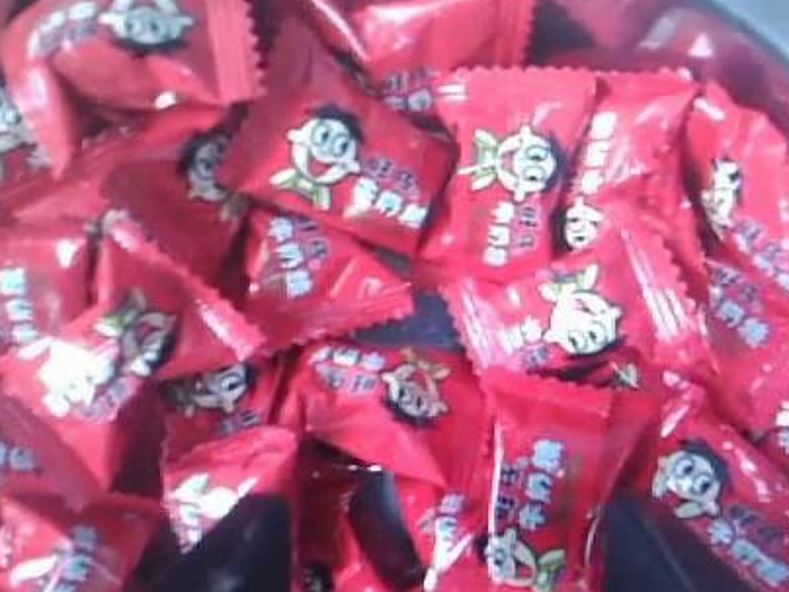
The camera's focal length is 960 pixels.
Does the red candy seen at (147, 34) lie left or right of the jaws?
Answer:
Looks like left.
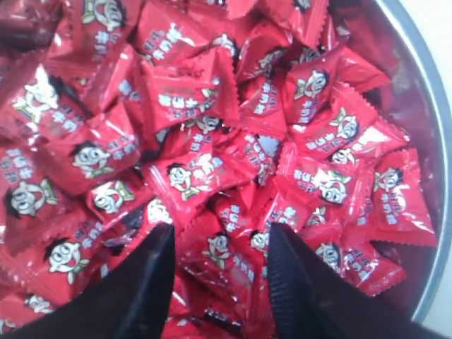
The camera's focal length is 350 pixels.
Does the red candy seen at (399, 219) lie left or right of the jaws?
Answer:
Looks like right.
